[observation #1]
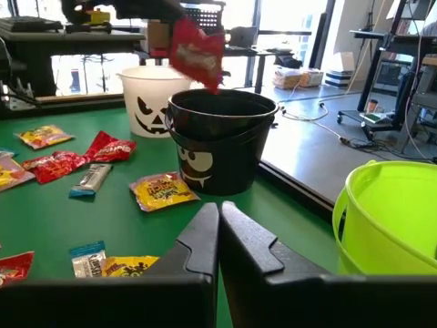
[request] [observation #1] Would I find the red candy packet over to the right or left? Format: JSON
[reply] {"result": "left"}
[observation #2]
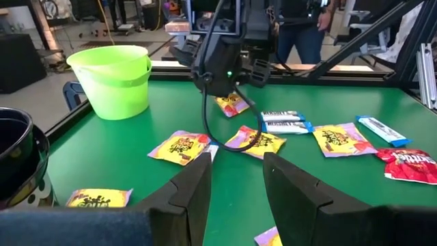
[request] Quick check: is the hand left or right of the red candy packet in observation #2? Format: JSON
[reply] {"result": "left"}
